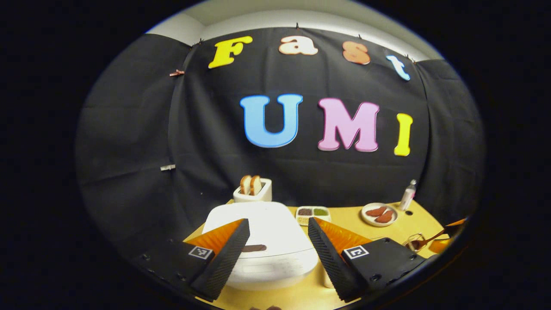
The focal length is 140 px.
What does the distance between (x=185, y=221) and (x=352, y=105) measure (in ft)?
4.226

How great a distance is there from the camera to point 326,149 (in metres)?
0.640

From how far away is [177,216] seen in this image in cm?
65.6

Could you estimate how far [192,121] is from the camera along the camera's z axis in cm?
68.7

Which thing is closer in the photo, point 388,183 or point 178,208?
point 388,183

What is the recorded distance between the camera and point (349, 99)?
571mm

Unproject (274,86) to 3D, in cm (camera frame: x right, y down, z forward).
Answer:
(-1.1, -42.6, 62.4)

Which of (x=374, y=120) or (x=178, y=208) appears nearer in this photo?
(x=374, y=120)

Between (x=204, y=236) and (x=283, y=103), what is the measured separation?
677 mm

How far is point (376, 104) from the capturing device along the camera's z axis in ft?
1.760

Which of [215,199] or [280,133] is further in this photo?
[215,199]

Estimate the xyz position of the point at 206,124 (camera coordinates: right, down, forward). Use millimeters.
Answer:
(-391, -219, 682)

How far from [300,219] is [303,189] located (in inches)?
7.93

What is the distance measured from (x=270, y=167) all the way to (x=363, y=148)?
49.3 centimetres

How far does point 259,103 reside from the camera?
652mm

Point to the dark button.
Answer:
(253, 247)

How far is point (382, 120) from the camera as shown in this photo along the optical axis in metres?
0.548

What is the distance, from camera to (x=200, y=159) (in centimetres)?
72.9
